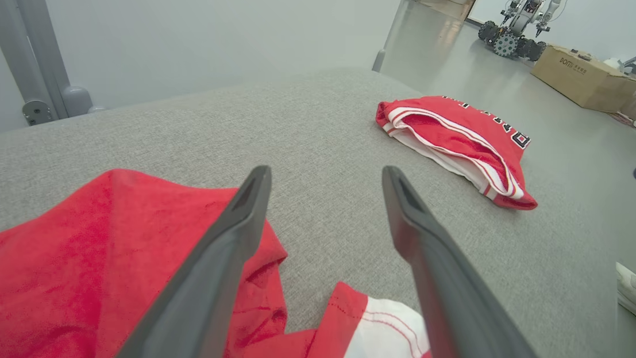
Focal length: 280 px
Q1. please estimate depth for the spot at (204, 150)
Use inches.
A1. The spot at (204, 150) sits about 9.4 inches away.

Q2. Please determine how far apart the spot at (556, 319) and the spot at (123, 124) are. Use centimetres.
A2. About 36.8 centimetres.

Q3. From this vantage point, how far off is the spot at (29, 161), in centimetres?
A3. Around 17.7 centimetres.

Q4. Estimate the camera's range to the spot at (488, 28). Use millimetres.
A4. The camera is 2463 millimetres from the spot at (488, 28).

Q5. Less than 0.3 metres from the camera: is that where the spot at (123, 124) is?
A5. Yes.

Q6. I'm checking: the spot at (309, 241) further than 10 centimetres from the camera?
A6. Yes.

